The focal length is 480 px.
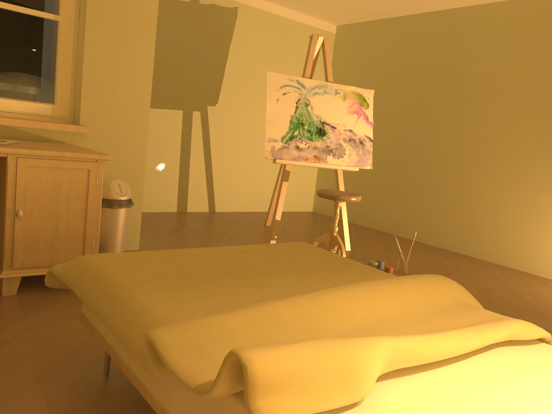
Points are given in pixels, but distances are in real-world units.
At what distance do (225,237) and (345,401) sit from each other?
10.9ft

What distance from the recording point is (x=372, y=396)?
1032 millimetres

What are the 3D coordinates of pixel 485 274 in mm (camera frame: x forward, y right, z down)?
(3972, 1745, 562)

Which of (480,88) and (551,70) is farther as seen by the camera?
(480,88)

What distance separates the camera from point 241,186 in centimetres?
561

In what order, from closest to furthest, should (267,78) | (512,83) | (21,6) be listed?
(21,6) < (267,78) < (512,83)

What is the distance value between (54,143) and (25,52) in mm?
602

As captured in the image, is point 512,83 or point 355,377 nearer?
point 355,377

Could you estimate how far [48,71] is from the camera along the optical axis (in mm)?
3008

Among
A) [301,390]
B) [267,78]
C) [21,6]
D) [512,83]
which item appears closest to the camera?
[301,390]

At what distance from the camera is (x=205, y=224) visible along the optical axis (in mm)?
4658

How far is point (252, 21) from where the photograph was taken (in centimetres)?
529

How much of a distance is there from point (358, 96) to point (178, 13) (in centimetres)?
201

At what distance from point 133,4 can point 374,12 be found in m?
3.06

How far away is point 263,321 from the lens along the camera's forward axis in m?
1.18

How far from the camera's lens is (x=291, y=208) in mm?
6165

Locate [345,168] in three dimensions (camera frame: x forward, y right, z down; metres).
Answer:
(4.17, 0.61, -0.34)

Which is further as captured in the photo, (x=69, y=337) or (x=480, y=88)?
(x=480, y=88)

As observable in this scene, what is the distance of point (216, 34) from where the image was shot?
199 inches

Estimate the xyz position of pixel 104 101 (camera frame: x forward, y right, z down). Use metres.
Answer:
(3.10, -1.11, -0.69)

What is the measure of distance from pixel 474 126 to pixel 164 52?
3122mm

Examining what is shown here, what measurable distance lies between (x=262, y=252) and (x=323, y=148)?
2240mm

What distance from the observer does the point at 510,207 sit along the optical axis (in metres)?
4.35
